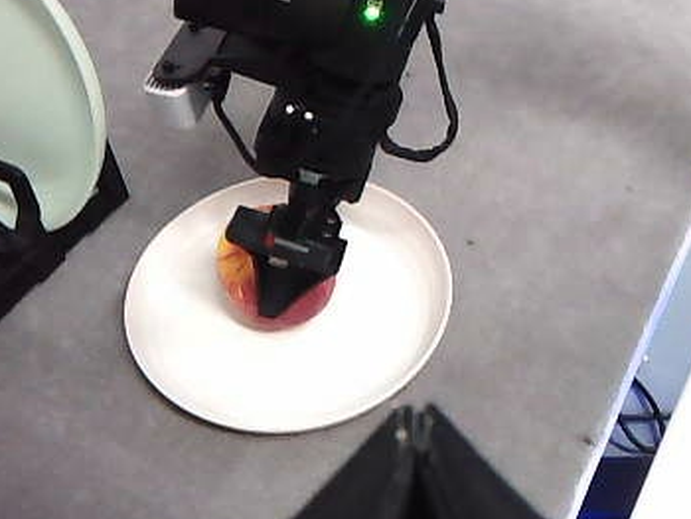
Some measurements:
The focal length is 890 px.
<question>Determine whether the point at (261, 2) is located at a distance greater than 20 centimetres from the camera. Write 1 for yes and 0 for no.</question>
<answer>1</answer>
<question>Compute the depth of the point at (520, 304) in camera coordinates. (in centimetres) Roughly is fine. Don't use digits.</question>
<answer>Fifty-six centimetres</answer>
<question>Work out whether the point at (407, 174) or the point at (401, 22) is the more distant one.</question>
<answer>The point at (407, 174)</answer>
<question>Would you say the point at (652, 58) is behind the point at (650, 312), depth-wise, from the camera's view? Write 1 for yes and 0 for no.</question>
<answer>1</answer>
